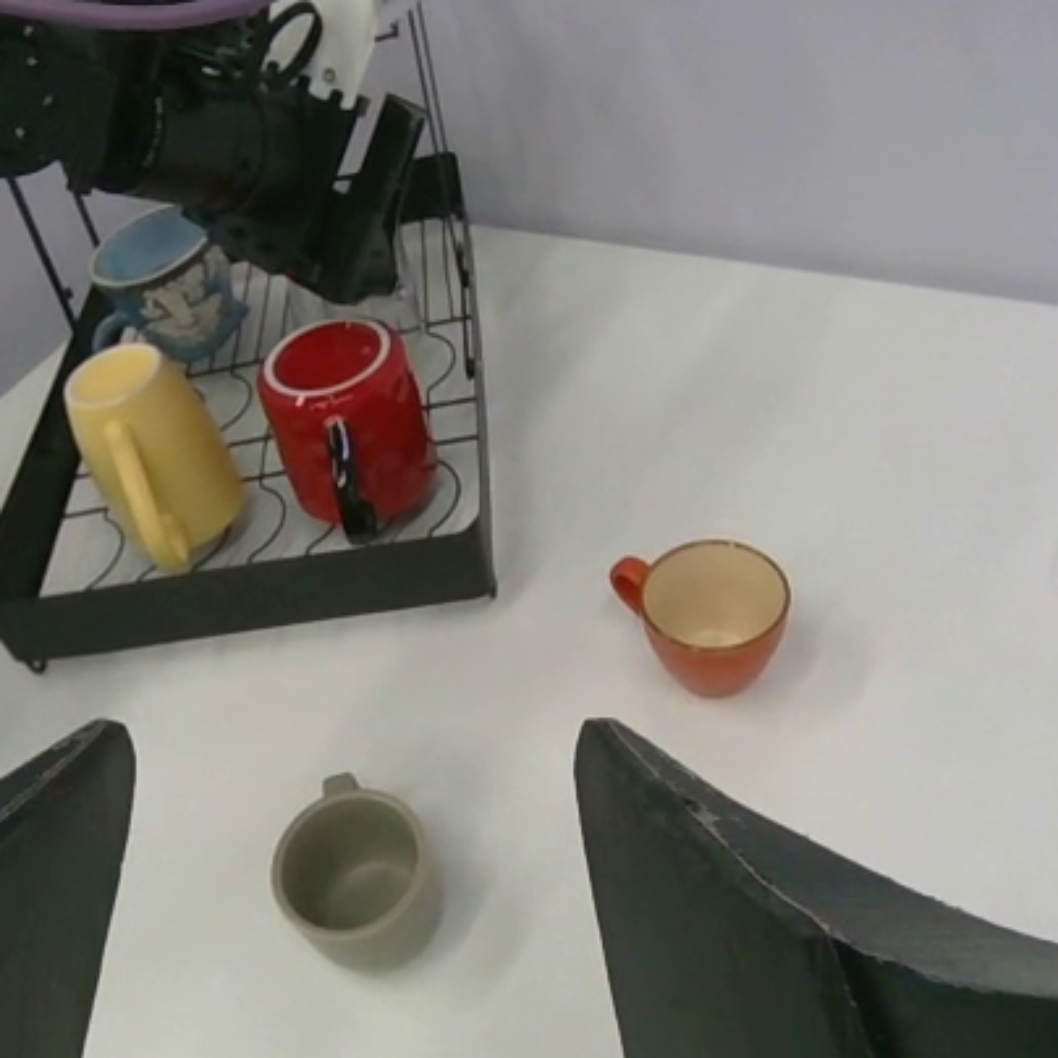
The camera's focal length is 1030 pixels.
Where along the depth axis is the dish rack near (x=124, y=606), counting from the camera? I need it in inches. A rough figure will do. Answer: 22in.
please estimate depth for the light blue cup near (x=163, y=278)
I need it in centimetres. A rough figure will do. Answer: 67cm.
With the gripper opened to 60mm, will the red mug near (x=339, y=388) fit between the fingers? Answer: No.
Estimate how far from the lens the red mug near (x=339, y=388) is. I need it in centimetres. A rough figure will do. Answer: 53cm.
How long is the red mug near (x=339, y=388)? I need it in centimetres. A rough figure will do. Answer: 11cm.
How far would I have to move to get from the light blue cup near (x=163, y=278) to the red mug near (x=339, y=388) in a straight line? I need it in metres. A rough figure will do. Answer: 0.21m.
